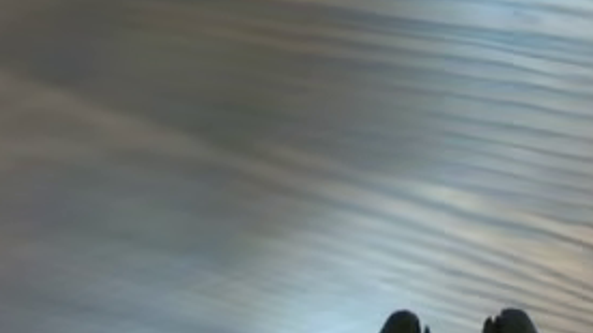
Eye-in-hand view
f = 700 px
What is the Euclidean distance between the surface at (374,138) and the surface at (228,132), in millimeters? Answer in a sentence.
Going straight from the surface at (374,138) to the surface at (228,132) covers 48 millimeters.

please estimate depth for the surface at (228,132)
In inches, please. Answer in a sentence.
The estimated depth of the surface at (228,132) from the camera is 9.4 inches.

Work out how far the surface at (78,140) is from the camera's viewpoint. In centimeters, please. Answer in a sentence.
The distance from the camera to the surface at (78,140) is 24.6 centimeters.

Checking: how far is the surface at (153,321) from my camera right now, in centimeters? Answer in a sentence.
The estimated depth of the surface at (153,321) from the camera is 26.7 centimeters.

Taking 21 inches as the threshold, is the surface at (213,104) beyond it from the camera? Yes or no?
No.

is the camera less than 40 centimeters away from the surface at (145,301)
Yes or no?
Yes.

